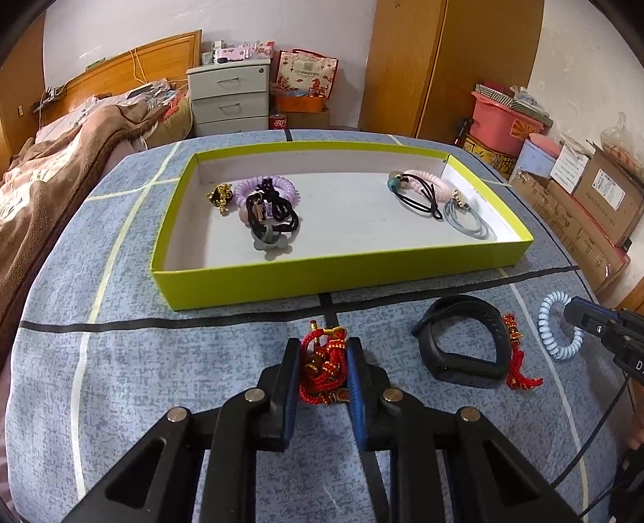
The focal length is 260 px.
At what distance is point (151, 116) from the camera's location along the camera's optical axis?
2.517 ft

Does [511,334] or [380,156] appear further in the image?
[380,156]

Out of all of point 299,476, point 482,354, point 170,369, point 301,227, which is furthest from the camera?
point 301,227

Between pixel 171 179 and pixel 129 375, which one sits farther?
pixel 171 179

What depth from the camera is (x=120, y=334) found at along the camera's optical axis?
111mm

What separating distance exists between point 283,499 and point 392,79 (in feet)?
4.726

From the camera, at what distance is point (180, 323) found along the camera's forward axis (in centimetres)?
12.4

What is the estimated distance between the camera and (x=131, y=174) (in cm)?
23.9

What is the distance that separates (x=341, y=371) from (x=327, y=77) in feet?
5.293

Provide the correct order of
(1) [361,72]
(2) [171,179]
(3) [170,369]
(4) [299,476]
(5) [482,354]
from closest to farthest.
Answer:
(4) [299,476] → (3) [170,369] → (5) [482,354] → (2) [171,179] → (1) [361,72]

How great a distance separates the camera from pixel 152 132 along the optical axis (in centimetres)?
71.5

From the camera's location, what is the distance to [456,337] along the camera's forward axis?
0.442ft

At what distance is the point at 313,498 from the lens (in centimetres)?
7.3

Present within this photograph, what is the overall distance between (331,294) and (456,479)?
0.383 feet

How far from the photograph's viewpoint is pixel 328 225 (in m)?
0.188

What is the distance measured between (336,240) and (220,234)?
8.3cm

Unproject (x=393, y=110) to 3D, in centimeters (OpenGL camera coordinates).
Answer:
(35.1, 75.4, -107.8)

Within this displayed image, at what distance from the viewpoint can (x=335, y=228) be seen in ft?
0.615

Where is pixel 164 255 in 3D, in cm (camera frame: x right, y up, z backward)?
(-8.9, 0.5, -12.6)

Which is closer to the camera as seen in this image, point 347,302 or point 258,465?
point 258,465

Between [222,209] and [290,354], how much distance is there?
0.447 feet

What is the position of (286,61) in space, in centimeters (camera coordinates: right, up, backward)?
(-20.1, 115.8, -114.0)

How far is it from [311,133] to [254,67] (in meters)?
0.967
